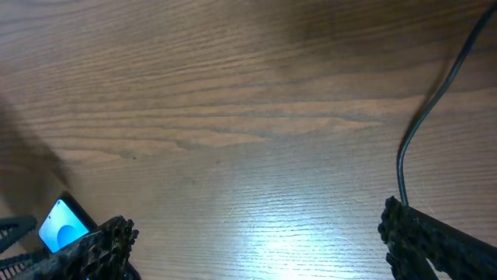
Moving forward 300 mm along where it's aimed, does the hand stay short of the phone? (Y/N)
N

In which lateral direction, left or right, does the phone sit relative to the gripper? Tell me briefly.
Hmm, left.

